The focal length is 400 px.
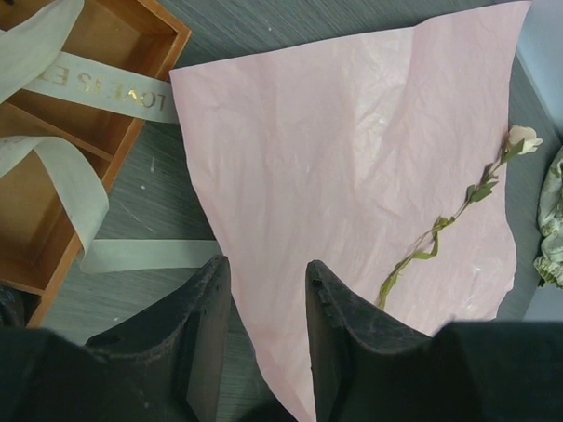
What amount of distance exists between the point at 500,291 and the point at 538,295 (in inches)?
9.64

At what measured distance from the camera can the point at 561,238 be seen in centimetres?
77.1

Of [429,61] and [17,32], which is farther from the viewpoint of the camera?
[429,61]

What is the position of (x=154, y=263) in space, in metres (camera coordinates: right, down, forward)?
(-0.098, 0.041, 0.308)

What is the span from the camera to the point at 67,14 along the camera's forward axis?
0.192m

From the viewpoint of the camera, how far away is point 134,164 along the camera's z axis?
28.2 centimetres

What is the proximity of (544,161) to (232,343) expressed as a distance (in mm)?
655

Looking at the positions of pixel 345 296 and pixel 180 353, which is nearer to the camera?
pixel 180 353

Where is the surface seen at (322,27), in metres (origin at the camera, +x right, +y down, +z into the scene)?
(0.036, -0.161, 0.356)

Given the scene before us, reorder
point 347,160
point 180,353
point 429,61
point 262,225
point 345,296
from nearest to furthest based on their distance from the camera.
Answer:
1. point 180,353
2. point 345,296
3. point 262,225
4. point 347,160
5. point 429,61

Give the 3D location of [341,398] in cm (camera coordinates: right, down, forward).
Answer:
(1.0, 3.2, 6.7)

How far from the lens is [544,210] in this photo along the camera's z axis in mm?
737

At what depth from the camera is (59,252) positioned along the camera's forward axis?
22.7 centimetres

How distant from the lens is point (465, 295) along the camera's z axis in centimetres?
63.8

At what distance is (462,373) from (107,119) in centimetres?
25.2

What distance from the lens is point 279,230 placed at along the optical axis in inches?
14.78

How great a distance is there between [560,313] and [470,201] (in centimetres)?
44.8

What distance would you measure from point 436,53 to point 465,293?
1.230 ft

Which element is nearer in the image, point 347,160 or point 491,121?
point 347,160

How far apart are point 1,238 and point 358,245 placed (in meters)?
0.331

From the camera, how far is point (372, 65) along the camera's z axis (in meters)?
0.390

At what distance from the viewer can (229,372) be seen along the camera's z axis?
37.9 cm

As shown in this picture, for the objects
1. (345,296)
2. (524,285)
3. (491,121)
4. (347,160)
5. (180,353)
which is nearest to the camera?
(180,353)
